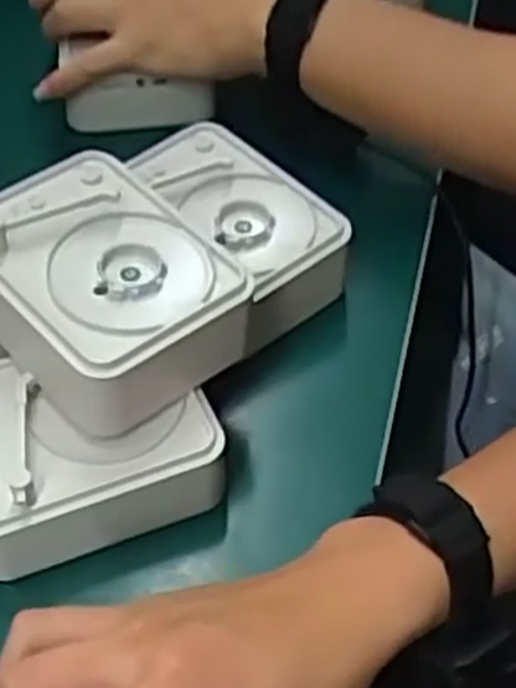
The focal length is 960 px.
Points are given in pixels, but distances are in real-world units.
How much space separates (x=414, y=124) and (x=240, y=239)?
0.105 m

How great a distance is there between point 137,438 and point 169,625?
0.121 m

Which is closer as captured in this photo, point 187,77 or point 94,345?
point 94,345

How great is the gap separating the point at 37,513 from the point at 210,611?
0.110 meters

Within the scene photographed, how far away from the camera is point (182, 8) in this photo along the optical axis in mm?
592

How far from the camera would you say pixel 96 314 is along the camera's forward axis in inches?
16.73

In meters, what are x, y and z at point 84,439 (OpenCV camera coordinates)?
(-0.078, 0.043, 0.431)

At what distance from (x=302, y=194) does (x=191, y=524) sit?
0.190m

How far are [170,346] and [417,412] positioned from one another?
344 mm

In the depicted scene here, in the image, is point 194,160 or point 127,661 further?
point 194,160

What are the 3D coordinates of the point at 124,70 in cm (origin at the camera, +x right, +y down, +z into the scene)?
(-8.2, -16.0, 61.2)

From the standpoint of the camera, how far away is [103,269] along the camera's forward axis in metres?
0.440

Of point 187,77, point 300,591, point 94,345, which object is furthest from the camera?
point 187,77

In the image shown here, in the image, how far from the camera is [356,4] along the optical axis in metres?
0.567

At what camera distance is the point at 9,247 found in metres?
0.447

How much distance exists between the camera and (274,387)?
52.5 centimetres

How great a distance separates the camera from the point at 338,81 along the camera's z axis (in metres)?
0.553

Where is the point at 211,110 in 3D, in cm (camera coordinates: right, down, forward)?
(-3.1, -14.4, 65.0)

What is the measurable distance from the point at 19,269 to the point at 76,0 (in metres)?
0.239

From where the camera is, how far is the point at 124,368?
40.6cm

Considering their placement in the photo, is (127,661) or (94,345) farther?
(94,345)

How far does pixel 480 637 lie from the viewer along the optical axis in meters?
0.375

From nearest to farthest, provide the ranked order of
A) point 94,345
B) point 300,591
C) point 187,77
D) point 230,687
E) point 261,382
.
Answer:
point 230,687, point 300,591, point 94,345, point 261,382, point 187,77
